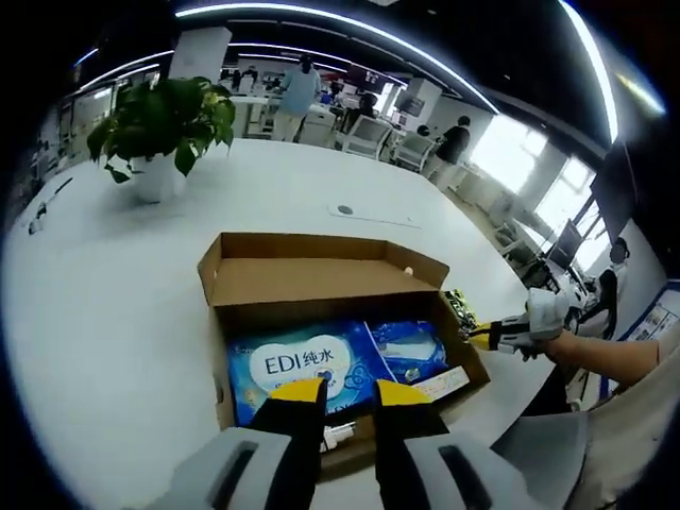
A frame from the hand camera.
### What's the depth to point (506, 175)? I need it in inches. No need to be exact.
139 in

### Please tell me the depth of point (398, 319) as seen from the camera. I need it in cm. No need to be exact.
30 cm

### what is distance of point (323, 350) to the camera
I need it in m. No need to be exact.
0.24 m

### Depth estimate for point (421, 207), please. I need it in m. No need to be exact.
0.77 m

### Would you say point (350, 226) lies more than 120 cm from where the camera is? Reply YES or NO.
NO

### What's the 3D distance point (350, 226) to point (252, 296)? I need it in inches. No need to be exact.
14 in

